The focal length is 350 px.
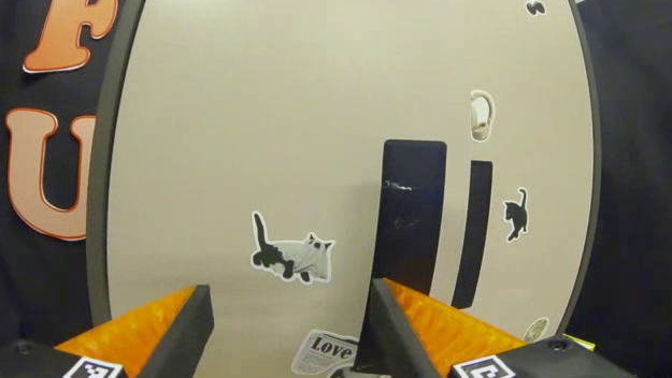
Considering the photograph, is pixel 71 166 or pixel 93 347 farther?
pixel 71 166

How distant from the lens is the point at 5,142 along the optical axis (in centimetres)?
54.1

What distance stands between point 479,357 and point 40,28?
1020 millimetres

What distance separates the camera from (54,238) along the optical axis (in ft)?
2.01

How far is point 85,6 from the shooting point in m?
0.57

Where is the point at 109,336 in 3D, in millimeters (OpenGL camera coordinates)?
(-76, -65, -93)

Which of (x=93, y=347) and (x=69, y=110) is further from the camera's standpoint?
(x=69, y=110)

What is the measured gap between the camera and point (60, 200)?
0.60m

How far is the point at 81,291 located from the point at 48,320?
201mm

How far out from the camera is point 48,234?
1.986 feet

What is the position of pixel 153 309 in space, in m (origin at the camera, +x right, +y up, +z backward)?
(-0.072, -0.060, -0.120)

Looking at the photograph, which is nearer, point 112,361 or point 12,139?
point 112,361

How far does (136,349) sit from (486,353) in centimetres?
11.6

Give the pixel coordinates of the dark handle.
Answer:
(411, 213)

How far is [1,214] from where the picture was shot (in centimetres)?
56.0

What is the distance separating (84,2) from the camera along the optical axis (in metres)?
0.57

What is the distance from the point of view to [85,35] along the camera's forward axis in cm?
58.0

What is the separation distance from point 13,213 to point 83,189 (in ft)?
0.80
